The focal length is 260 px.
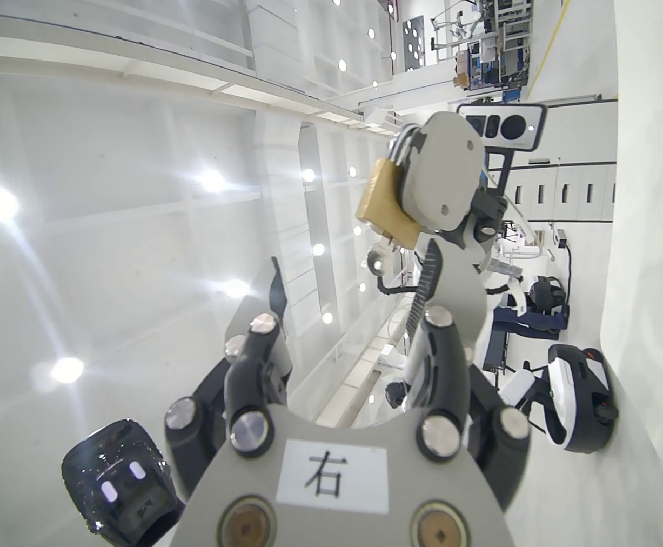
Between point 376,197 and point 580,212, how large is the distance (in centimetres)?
199.1

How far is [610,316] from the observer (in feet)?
1.200

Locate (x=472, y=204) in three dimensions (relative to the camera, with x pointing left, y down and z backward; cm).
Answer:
(-8.9, -4.3, -15.4)

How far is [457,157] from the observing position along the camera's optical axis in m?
0.126

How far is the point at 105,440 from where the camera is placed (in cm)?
49.1

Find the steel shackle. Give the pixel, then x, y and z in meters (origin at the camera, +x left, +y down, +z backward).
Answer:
(401,143), at (-0.036, -0.065, -0.124)

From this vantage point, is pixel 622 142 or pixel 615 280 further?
pixel 615 280

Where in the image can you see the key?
[375, 260]

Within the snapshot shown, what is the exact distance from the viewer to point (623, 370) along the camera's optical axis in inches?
12.58

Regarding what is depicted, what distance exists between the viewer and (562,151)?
140.7cm

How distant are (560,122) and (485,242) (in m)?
1.979

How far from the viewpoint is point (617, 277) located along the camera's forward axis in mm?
338

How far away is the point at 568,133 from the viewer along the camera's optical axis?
1386 millimetres

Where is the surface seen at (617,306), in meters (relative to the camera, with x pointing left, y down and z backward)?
(-0.414, 0.050, -0.340)

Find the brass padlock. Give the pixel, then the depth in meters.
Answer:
[387, 200], 0.128 meters

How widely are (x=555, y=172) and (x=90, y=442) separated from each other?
225.1 centimetres

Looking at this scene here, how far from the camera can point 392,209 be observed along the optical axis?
0.131 meters

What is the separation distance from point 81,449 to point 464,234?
72.9 cm
